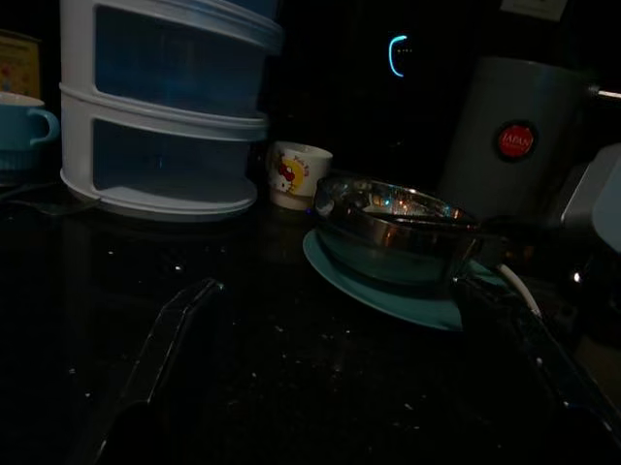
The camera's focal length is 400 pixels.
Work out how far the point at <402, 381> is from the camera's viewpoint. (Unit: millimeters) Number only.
262
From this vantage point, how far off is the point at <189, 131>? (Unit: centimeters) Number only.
39.4
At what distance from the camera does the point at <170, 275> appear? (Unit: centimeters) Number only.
32.7
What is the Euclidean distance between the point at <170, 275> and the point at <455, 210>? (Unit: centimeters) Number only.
30.6
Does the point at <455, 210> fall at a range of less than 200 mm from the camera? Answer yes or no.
No.
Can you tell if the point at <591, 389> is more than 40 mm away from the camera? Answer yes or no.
Yes.
